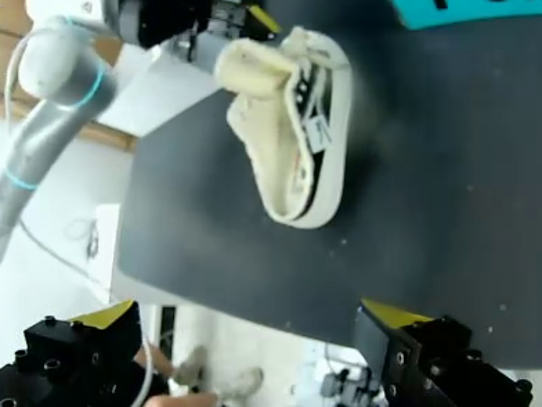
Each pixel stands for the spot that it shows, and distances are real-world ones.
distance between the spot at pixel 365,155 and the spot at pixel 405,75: 11 centimeters
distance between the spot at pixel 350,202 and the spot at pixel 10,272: 157 centimeters
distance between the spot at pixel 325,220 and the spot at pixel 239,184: 17 centimeters
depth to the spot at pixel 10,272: 100 centimeters
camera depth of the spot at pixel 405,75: 29 centimeters
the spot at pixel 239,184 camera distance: 43 centimeters
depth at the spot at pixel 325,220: 31 centimeters
